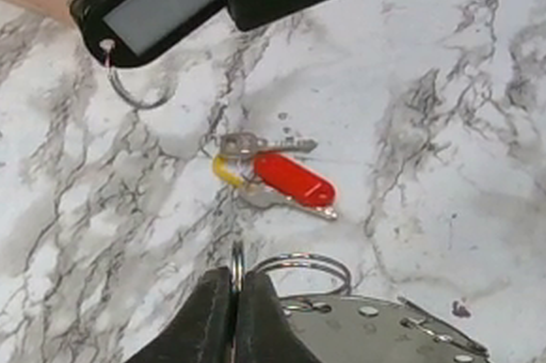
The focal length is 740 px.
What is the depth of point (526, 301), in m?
0.342
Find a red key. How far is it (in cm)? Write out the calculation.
Pixel: (275, 170)
Edge pixels: (254, 157), (332, 203)
Apparent span = sqrt((332 - 254)**2 + (203 - 157)**2) = 91 px
Real span ~ 5.0 cm
Distance from the camera = focal length * real span / apparent span = 740 * 5.0 / 91 = 40.7 cm
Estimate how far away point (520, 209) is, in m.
0.377
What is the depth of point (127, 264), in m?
0.363
